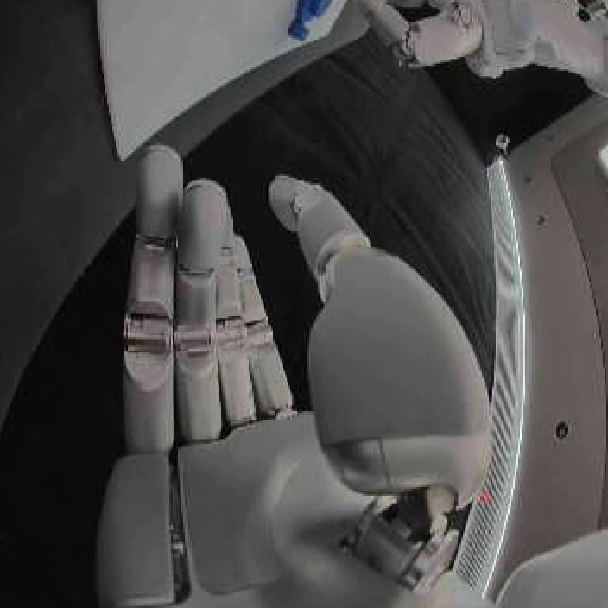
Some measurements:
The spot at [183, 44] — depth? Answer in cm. Around 10.7 cm.
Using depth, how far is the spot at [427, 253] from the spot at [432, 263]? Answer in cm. They're about 5.5 cm apart.
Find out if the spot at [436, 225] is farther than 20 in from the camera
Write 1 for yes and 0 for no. 1
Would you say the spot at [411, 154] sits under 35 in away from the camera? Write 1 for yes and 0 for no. 0
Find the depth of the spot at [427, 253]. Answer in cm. Roughly 108.6 cm from the viewpoint.
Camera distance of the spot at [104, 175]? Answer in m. Estimated at 0.134 m.
